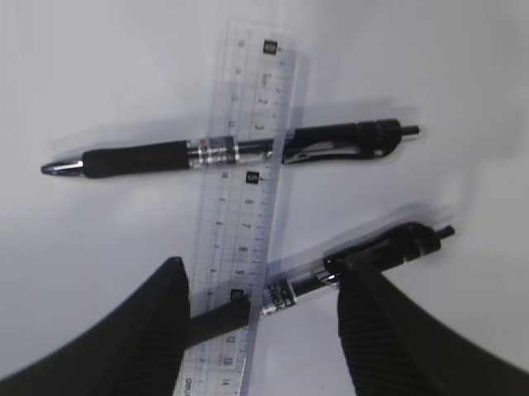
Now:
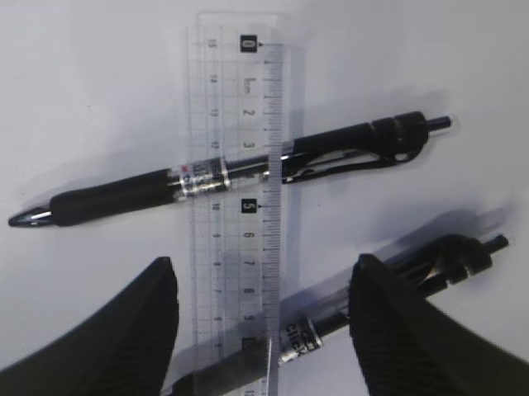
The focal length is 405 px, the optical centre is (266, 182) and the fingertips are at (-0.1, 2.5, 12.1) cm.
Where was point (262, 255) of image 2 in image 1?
[257, 220]
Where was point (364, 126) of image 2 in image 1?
[351, 125]
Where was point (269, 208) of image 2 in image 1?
[268, 181]
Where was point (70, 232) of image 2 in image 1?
[95, 185]
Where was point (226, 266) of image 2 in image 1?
[226, 225]
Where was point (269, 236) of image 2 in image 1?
[266, 205]
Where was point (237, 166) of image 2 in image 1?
[247, 144]
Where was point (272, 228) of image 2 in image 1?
[269, 198]
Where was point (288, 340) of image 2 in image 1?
[269, 296]
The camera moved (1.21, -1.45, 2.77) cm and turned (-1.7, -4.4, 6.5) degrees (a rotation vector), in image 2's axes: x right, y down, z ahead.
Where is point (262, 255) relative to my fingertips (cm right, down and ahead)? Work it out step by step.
Match in image 1: (257, 220)
Lens distortion: small
With the camera's turn undone = (257, 220) rotated by (1.7, 4.4, -6.5) degrees = (292, 207)
Disparity in y = 207 - 255 = -48 px
Pixels from centre = 207 - 182 = 25 px
Depth = (focal length × move down - pixels from centre × move ahead) / disparity = (405 × (-1.45) - 25 × 2.77) / (-48) = (-587.25 - 69.25) / (-48) = -656.5 / (-48) = 13.7 cm
Right of the camera = (x - centre x) × depth / focal length = (262 - 266) × 13.7 / 405 = -0.1 cm
Down from the camera = (y - centre y) × depth / focal length = (255 - 182) × 13.7 / 405 = 2.5 cm
From the fingertips = (right, down, depth) - fingertips = (-0.1, 2.5, 13.7) - (-0.1, 2.5, 12.1) = (0.0, 0.0, 1.6) cm
Would closing now pinch that exact spot? maybe
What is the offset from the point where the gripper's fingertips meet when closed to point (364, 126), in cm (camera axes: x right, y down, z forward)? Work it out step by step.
Match in image 1: (351, 125)
Lens distortion: small
With the camera's turn undone = (351, 125) rotated by (1.7, 4.4, -6.5) degrees = (377, 100)
Disparity in y = 100 - 126 = -26 px
Pixels from centre = 100 - 182 = -82 px
Depth = (focal length × move down - pixels from centre × move ahead) / disparity = (405 × (-1.45) - (-82) × 2.77) / (-26) = (-587.25 - (-227.14)) / (-26) = -360.11 / (-26) = 13.9 cm
Right of the camera = (x - centre x) × depth / focal length = (364 - 266) × 13.9 / 405 = 3.4 cm
Down from the camera = (y - centre y) × depth / focal length = (126 - 182) × 13.9 / 405 = -1.9 cm
From the fingertips = (right, down, depth) - fingertips = (3.4, -1.9, 13.9) - (-0.1, 2.5, 12.1) = (3.5, -4.4, 1.8) cm
Would closing now pinch that exact spot? no
